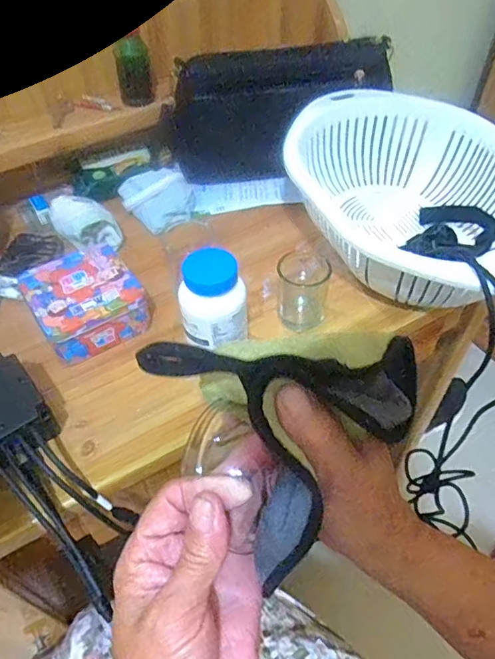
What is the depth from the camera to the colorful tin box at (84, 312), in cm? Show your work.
Opposite edges: (39, 329), (139, 281)
True size across the view ≈ 11.2 cm
Apparent size = sqrt((139 - 39)^2 + (329 - 281)^2) = 111 px
Focal length ≈ 500 px
Depth = focal length * true size / apparent size = 500 * 11.2 / 111 = 50.5 cm
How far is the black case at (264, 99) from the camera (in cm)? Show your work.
Opposite edges: (171, 111), (393, 88)
True size across the view ≈ 28.7 cm
Apparent size = sqrt((393 - 171)^2 + (111 - 88)^2) = 223 px
Depth = focal length * true size / apparent size = 500 * 28.7 / 223 = 64.3 cm
